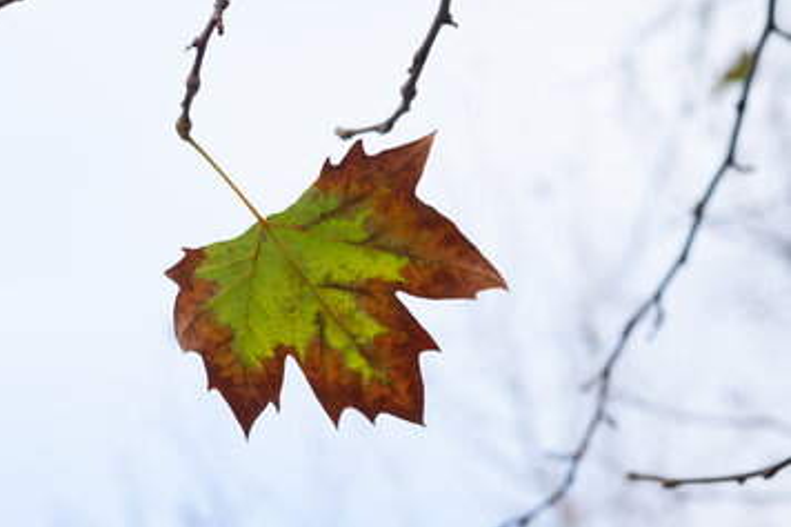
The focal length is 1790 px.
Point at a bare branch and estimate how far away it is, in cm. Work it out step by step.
Pixel: (712, 479)
Endpoints: (629, 481), (789, 465)
Size in pixels = sqrt((789 - 629)^2 + (481 - 465)^2) = 161 px
Real size ≈ 9.0 cm
Distance from the camera = focal length * real size / size in pixels = 1790 * 9.0 / 161 = 100.1 cm
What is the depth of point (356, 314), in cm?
100.1
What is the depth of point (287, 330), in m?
1.02
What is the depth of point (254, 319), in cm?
101.9
